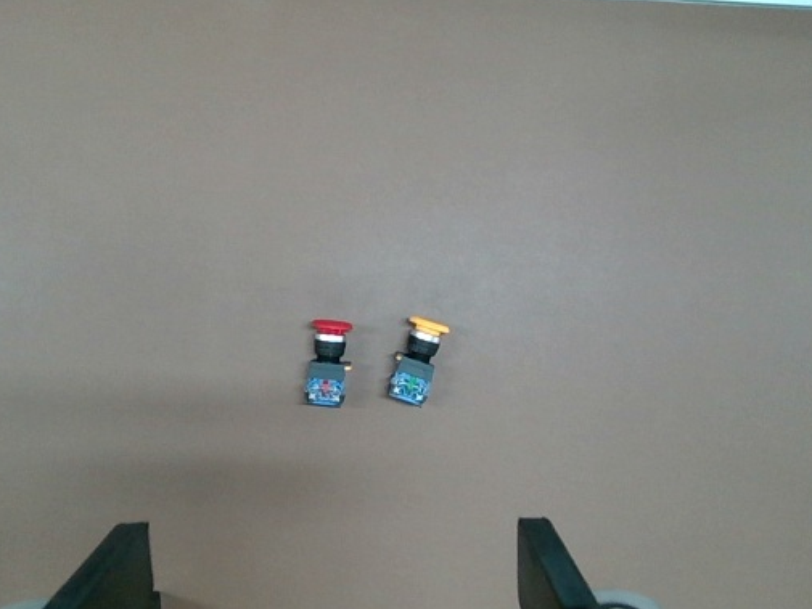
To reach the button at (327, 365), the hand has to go left.
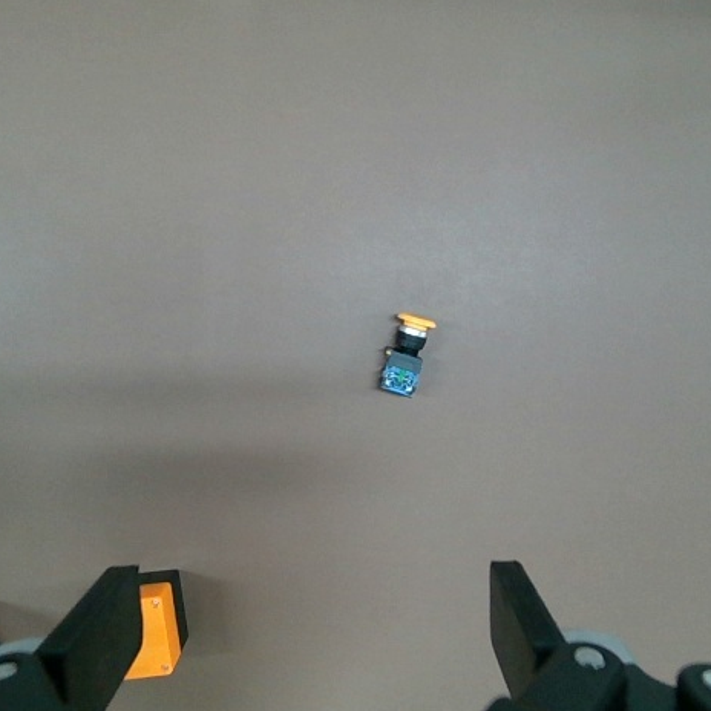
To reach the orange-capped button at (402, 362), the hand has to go right.
